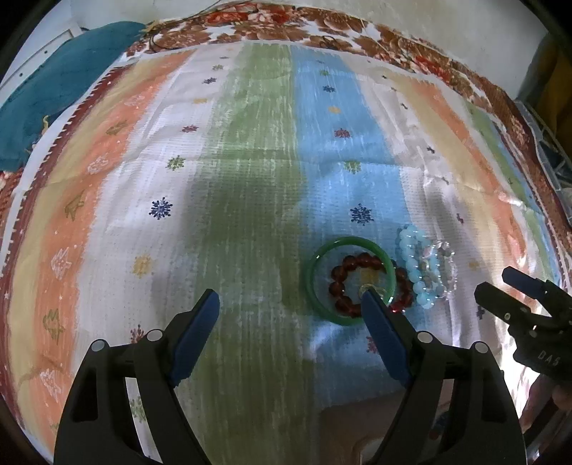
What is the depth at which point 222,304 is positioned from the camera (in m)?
0.151

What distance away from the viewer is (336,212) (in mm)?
200

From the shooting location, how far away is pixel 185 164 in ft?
0.661

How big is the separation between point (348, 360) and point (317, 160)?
7.61 inches

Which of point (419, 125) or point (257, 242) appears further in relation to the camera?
point (419, 125)

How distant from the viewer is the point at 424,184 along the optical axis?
22.6 cm

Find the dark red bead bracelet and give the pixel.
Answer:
(371, 283)

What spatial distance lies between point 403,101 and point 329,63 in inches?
6.59

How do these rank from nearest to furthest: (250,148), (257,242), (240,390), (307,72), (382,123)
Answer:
(240,390) < (257,242) < (250,148) < (382,123) < (307,72)

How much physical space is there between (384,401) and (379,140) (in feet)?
0.946

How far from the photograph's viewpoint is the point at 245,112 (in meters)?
0.244

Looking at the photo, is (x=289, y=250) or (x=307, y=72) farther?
(x=307, y=72)

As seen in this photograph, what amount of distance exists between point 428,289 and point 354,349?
85 millimetres

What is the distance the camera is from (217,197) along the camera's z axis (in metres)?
0.191

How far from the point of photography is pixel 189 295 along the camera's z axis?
149 millimetres

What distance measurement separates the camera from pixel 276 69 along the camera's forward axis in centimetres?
30.1

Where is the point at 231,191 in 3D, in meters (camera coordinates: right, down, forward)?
(-0.055, -0.042, 0.196)

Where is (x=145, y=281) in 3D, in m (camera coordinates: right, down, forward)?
(-0.115, 0.036, 0.145)
